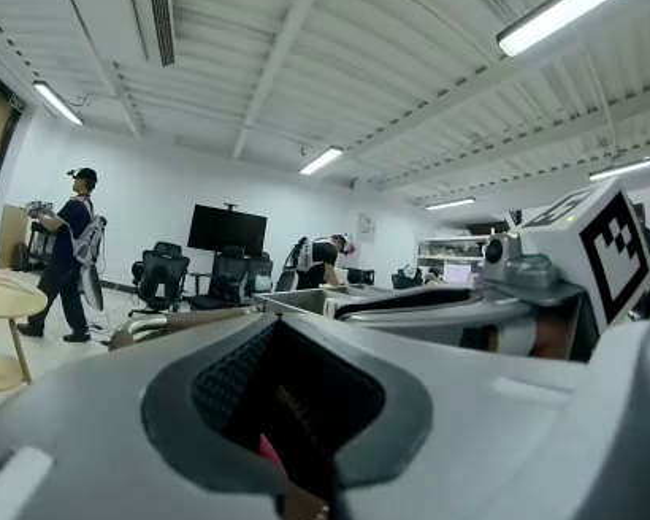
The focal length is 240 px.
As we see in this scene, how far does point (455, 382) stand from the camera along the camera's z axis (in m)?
0.070

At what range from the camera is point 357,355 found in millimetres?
79

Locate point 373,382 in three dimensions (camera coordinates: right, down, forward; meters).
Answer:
(0.014, 0.036, 0.070)

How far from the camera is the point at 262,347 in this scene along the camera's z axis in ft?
0.318

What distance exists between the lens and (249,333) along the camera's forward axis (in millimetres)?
89

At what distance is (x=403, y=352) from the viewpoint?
8.0 centimetres

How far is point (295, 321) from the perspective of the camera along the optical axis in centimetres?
10.3

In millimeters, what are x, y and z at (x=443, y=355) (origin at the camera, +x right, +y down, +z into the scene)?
(38, 32, 78)

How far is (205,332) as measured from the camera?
84 mm

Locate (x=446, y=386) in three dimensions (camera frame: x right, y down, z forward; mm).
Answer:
(35, 38, 69)

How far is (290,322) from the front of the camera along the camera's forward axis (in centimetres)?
10.2

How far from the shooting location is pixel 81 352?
5.799 ft
